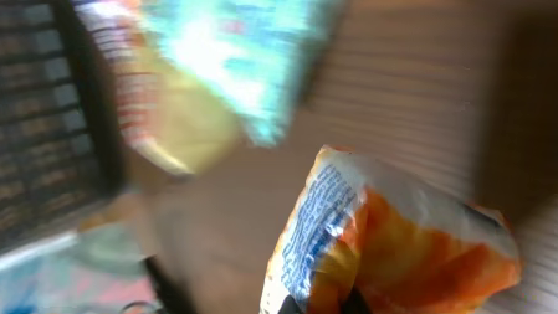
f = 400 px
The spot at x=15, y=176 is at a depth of 0.565 m.
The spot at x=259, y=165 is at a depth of 0.237 m.
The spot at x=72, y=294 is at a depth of 1.032 m.
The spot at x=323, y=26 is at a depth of 0.143 m.
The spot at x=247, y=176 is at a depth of 0.256 m.
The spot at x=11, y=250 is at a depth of 0.587 m.
